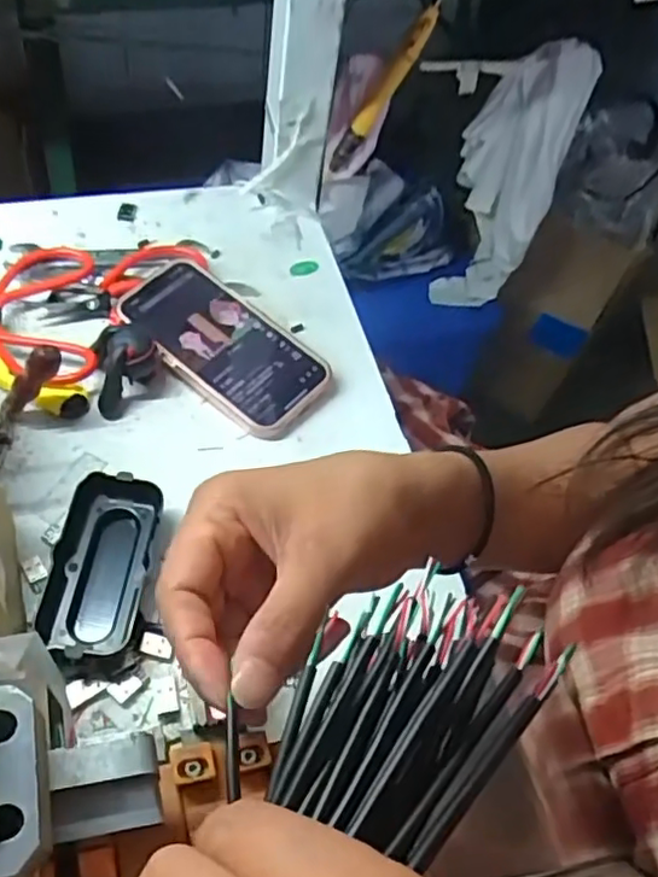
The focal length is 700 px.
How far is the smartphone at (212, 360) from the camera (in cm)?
48.7
